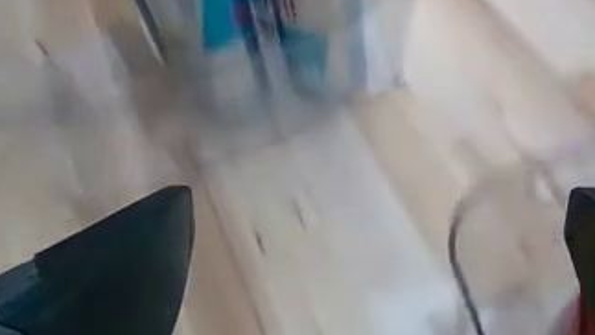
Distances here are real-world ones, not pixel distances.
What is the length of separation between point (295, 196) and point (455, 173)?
0.09m

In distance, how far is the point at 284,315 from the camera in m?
0.32

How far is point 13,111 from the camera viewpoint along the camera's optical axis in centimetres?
41.9

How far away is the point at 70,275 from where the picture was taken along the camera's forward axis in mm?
74

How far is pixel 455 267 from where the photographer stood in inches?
12.53

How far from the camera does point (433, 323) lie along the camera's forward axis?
0.30 m

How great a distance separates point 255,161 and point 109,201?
0.09 m

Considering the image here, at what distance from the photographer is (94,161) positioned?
387 mm

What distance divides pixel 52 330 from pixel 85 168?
0.34m

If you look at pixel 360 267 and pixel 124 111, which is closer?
pixel 360 267

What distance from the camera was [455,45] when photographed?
0.40m

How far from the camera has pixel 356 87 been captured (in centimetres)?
38.2

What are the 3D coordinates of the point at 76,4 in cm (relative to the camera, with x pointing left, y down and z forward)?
(17.4, -12.9, 47.1)

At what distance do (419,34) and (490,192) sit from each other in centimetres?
12.9

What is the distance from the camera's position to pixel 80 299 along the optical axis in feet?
0.23

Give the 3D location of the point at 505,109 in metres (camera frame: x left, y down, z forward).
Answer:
(-0.129, -0.036, 0.365)

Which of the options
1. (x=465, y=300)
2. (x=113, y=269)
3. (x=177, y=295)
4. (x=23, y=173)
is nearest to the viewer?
(x=113, y=269)

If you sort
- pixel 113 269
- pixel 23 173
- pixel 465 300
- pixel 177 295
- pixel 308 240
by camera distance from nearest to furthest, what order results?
pixel 113 269, pixel 177 295, pixel 465 300, pixel 308 240, pixel 23 173

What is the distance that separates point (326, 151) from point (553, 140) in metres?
0.14

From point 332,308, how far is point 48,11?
32.8 centimetres

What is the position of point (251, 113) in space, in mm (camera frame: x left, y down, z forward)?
(29, -36, 390)

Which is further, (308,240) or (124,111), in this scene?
(124,111)

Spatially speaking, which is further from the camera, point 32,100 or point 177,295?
point 32,100
